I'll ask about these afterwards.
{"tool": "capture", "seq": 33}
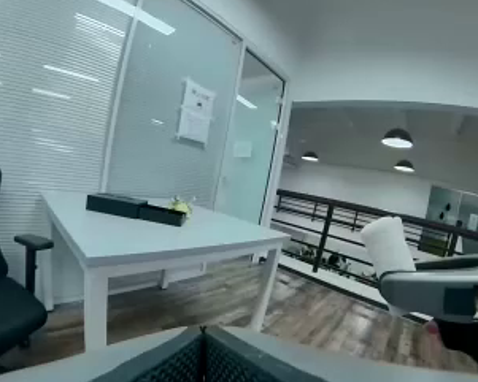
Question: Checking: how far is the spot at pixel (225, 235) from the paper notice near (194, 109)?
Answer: 1.37 meters

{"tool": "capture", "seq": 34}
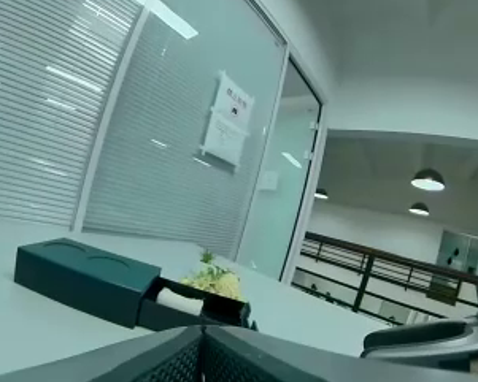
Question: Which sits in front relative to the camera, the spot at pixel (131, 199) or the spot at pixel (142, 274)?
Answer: the spot at pixel (142, 274)

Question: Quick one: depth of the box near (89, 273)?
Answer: 0.32 meters

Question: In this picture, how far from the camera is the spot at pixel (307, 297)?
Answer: 0.81 meters

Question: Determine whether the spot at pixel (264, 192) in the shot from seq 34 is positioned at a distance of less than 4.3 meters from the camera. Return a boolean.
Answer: true

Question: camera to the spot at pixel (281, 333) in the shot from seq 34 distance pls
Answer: 0.47 meters

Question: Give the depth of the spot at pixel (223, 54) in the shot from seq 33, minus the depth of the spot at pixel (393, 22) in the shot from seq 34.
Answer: -0.50 meters

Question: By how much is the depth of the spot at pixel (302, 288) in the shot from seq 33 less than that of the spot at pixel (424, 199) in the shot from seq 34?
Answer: 1.01 meters

